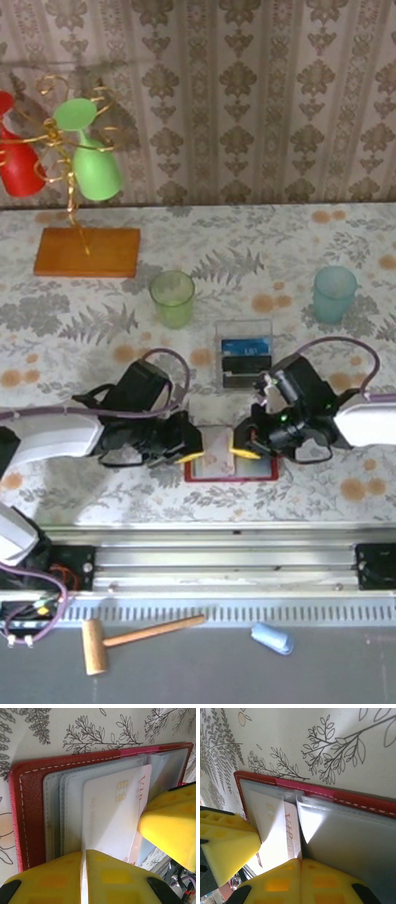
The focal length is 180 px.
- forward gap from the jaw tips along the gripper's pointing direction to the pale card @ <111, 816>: 1.5 centimeters
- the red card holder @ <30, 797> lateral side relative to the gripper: left
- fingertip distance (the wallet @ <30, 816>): 4.1 centimeters
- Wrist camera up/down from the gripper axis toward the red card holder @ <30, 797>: up
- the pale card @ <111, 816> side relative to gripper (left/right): right
